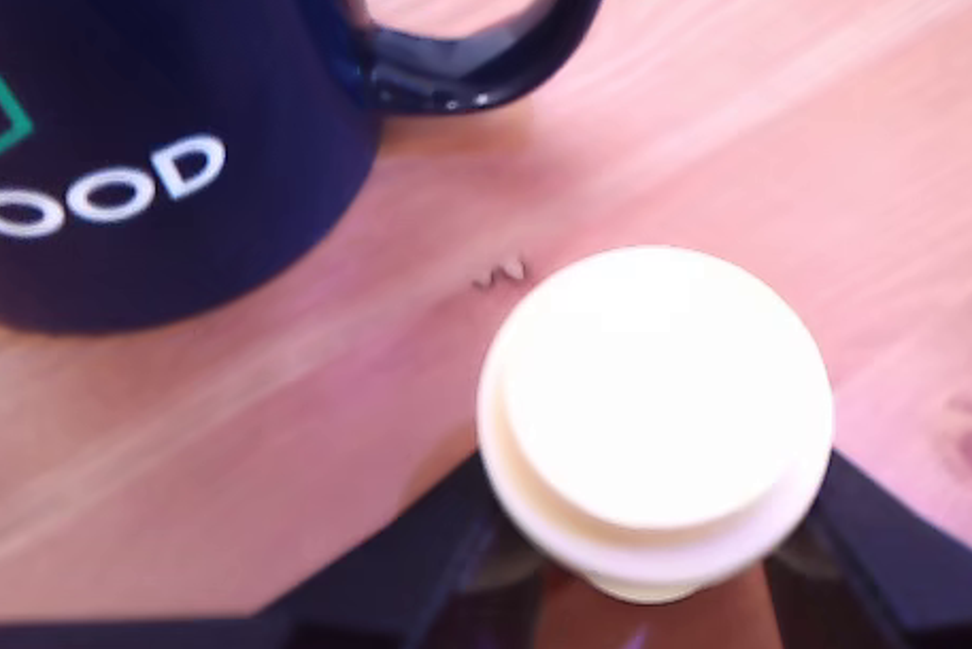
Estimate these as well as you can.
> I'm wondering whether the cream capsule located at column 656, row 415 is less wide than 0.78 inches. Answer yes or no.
no
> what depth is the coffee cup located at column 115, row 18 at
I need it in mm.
approximately 99 millimetres
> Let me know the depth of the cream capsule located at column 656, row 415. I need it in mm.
approximately 98 millimetres
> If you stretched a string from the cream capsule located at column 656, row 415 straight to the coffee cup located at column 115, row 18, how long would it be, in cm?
approximately 6.9 centimetres
